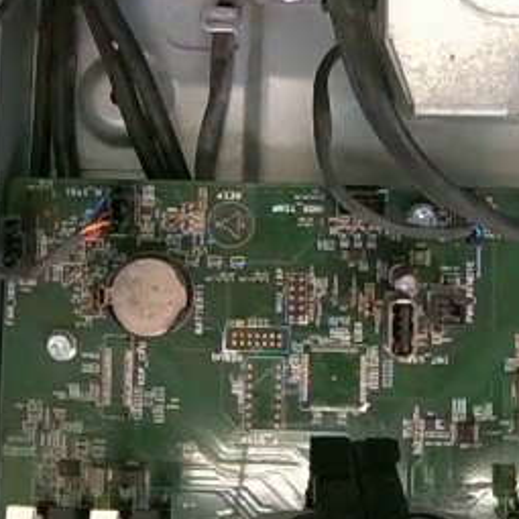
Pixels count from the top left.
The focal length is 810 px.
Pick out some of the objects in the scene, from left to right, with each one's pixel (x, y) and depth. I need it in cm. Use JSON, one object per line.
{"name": "silver screw", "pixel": [60, 344], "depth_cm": 21.1}
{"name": "black cable", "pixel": [324, 127], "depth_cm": 22.4}
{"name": "cylindrical capacitor", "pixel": [404, 279], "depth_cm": 20.1}
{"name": "silver screw", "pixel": [420, 214], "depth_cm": 21.2}

